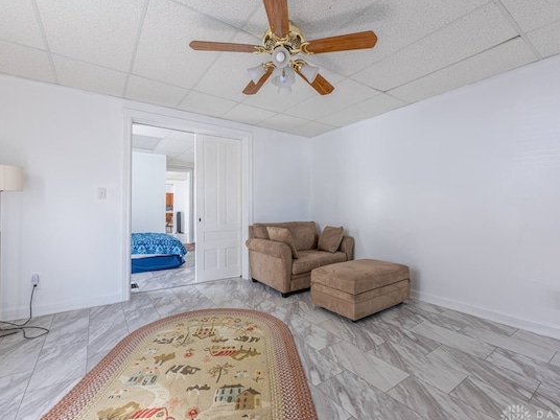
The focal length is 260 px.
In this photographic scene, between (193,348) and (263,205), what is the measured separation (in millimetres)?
2606

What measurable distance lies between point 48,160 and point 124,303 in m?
1.81

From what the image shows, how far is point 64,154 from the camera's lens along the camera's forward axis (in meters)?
2.88

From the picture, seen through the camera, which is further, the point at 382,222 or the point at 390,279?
the point at 382,222

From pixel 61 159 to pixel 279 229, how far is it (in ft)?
8.66

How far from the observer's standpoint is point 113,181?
3.13 metres

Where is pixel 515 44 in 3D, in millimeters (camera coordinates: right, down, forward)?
(1939, -1362, 2088)

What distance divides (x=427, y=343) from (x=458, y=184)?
1.76m

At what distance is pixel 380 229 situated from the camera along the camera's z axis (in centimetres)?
369

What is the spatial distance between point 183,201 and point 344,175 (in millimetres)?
8242

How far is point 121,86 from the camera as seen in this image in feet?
9.35

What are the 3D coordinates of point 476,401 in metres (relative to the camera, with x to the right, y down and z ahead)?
(1.17, 1.14, 1.52)

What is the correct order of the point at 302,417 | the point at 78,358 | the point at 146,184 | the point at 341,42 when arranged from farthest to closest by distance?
the point at 146,184, the point at 78,358, the point at 341,42, the point at 302,417

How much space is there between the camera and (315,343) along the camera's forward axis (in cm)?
222

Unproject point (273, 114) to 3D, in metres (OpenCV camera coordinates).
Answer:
(-0.09, -1.38, 3.71)

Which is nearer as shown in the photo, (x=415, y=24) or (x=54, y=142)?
(x=415, y=24)

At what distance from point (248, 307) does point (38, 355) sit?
1819mm

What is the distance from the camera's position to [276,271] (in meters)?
3.39

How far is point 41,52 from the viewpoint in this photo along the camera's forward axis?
7.32 ft

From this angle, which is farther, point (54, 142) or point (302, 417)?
point (54, 142)

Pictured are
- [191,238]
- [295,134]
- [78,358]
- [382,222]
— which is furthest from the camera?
[191,238]

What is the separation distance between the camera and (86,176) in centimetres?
298

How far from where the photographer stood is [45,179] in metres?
2.79
